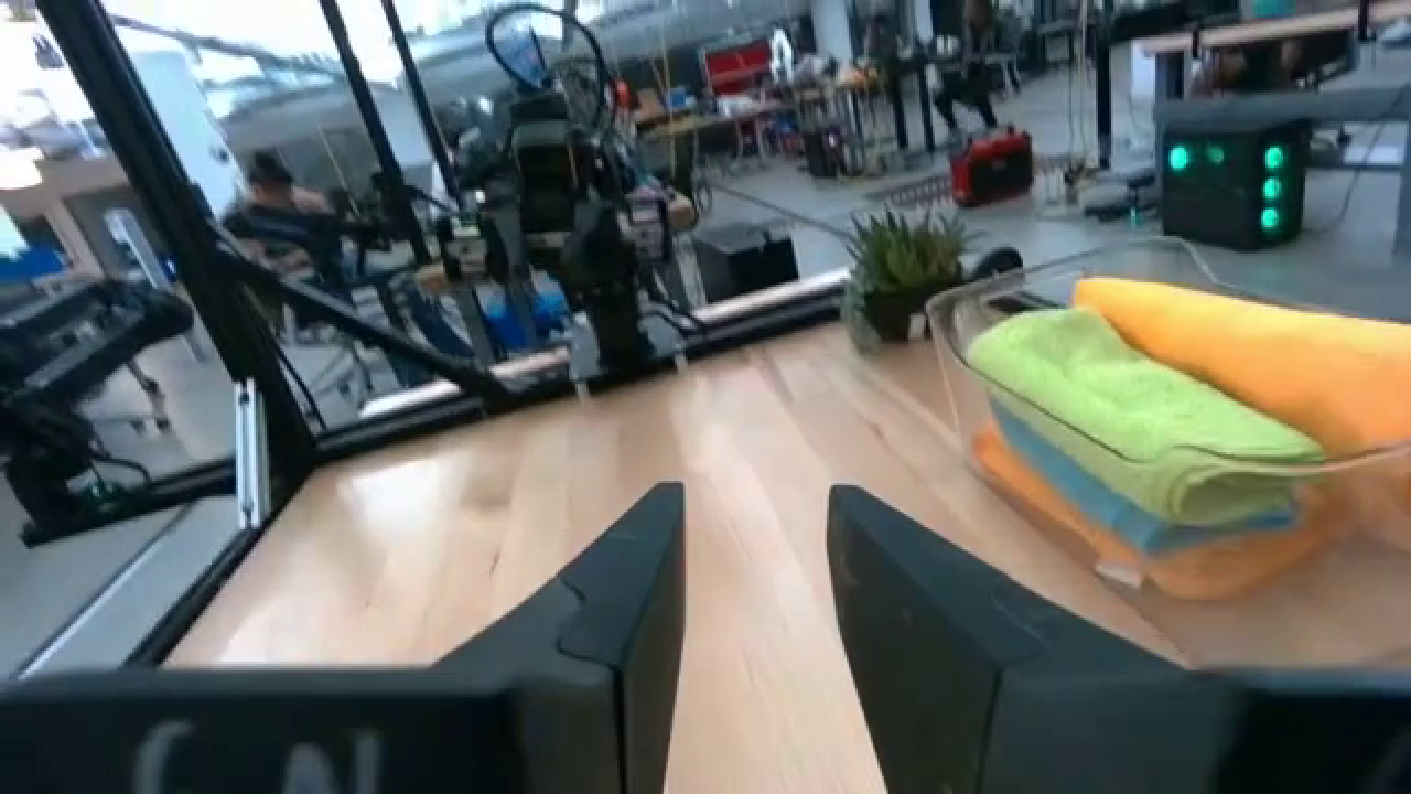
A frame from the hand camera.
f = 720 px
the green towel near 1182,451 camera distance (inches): 11.2
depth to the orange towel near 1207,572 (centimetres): 31.3
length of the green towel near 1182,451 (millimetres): 176
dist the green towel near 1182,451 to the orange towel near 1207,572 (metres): 0.070
